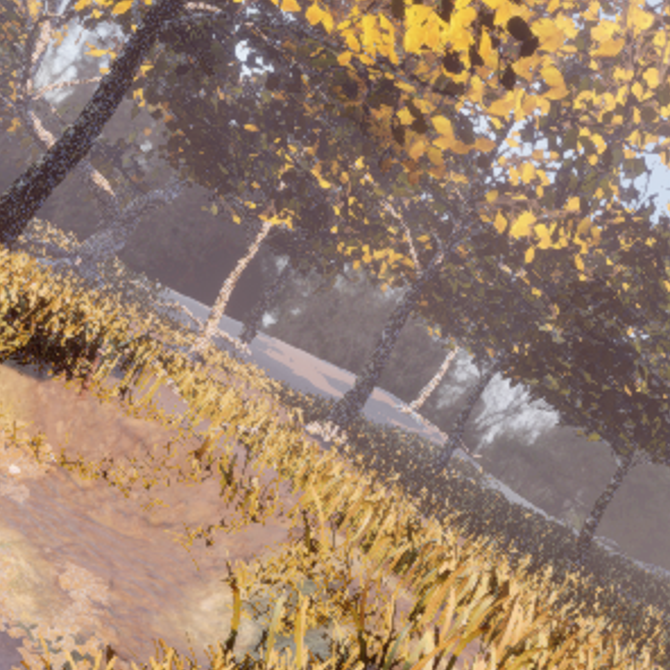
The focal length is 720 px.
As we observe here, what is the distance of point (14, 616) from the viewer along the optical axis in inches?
304

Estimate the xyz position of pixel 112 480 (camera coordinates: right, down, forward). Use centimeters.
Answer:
(-398, 263, 1268)

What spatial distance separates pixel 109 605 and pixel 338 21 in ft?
64.8

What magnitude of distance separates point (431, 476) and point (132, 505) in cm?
3447

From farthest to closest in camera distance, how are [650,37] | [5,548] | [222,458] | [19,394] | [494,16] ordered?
[650,37] → [494,16] → [222,458] → [19,394] → [5,548]

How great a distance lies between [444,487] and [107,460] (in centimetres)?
3469

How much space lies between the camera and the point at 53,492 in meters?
11.5

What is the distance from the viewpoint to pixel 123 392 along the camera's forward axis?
14.3m

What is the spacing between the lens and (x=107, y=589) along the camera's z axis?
9.05 m

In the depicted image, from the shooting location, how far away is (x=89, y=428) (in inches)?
515

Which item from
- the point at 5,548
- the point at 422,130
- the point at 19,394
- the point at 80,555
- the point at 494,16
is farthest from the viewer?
the point at 422,130

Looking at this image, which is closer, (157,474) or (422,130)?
(157,474)

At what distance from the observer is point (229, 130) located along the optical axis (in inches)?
1759

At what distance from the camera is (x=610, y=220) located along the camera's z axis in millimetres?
46452

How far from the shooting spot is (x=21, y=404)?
12523 millimetres

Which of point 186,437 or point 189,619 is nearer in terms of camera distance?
point 189,619

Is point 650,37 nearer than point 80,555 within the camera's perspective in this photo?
No

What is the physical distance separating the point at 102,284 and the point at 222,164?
65.4 feet

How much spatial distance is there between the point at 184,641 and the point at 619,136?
1863 inches

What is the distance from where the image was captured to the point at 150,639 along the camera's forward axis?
853 cm

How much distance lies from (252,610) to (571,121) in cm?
3229

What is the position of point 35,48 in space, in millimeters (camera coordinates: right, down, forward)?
(-23996, -22612, 58379)

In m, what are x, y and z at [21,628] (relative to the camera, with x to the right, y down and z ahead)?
(-3.40, 3.19, 7.60)
